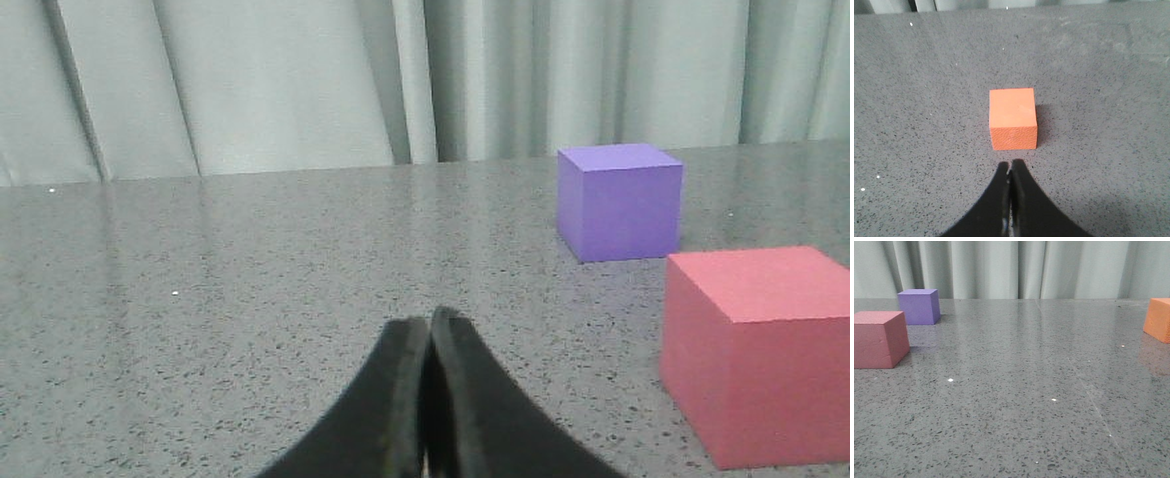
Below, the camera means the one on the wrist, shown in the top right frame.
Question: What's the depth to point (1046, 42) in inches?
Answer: about 19.0 in

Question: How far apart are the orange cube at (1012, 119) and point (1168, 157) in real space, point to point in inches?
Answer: about 8.5 in

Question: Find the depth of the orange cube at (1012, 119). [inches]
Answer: about 11.7 in

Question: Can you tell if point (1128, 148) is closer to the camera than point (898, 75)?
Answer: yes

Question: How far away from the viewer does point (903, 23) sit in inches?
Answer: about 21.2 in

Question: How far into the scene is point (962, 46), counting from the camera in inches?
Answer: about 19.0 in

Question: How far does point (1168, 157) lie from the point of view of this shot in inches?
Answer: about 12.8 in

